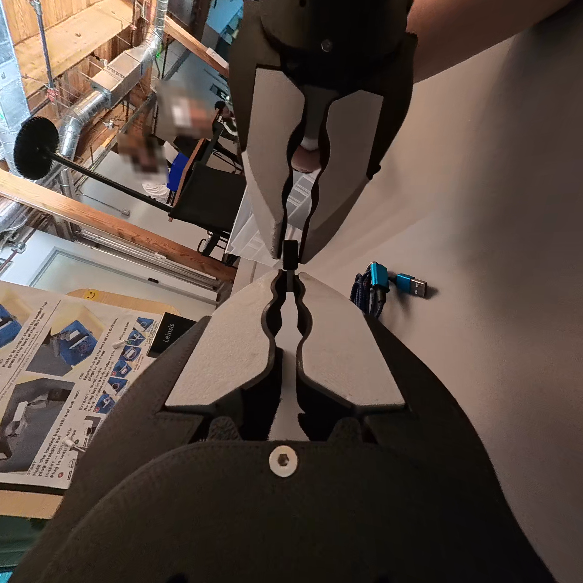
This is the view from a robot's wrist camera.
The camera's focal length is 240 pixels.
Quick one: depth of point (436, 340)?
17.4 centimetres.
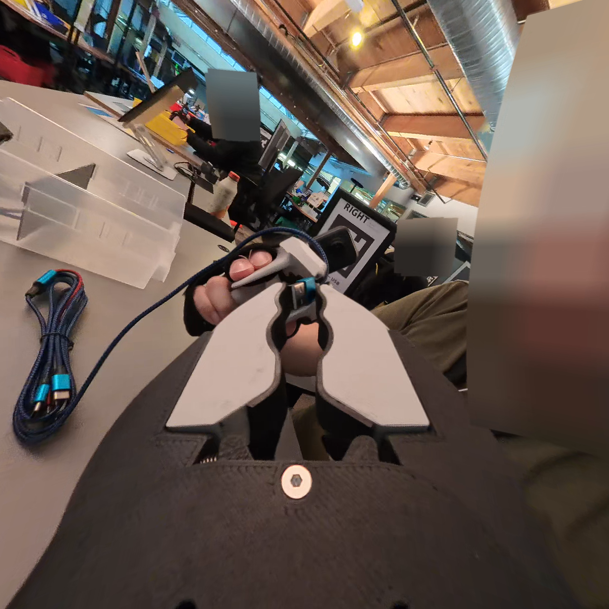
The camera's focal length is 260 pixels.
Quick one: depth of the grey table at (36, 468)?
16.3 centimetres.
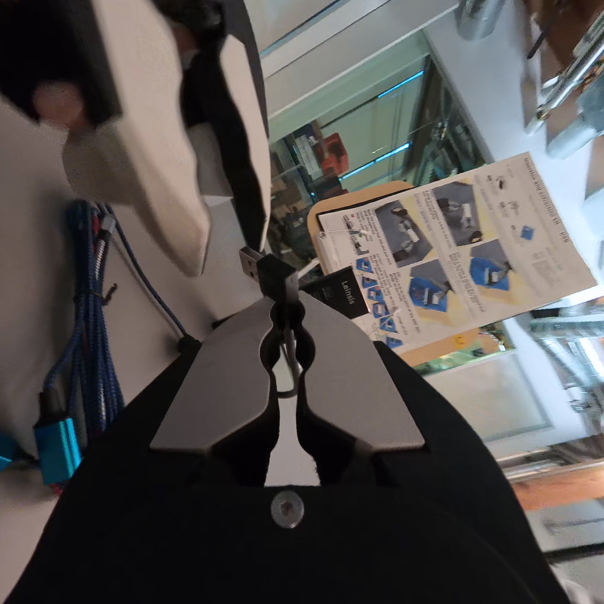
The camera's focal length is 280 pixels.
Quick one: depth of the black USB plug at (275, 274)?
10.2 centimetres.
